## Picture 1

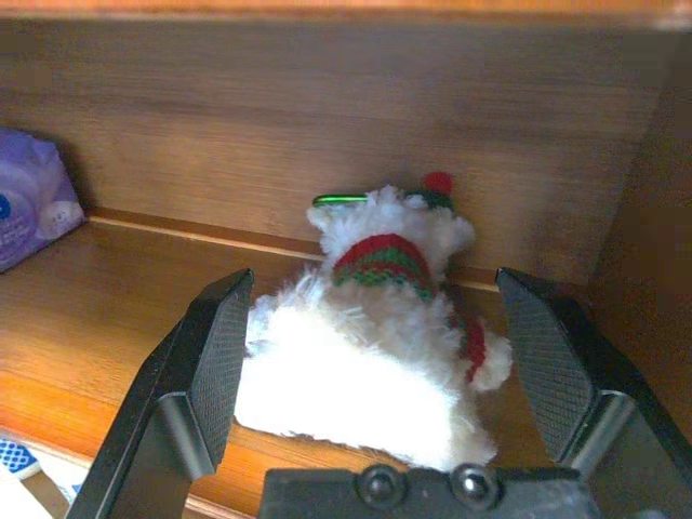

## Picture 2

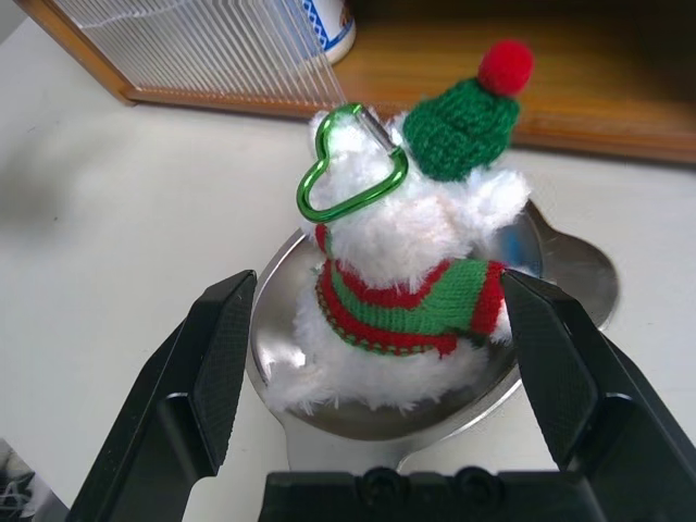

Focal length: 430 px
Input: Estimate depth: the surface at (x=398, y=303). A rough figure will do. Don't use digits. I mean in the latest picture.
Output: sixteen centimetres
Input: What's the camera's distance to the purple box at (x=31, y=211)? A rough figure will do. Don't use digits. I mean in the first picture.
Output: thirty centimetres
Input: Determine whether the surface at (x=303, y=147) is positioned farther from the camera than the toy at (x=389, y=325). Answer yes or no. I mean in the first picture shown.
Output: yes
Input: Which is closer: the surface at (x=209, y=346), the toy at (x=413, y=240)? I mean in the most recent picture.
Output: the surface at (x=209, y=346)
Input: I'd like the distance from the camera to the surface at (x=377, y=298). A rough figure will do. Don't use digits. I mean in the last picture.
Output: sixteen centimetres
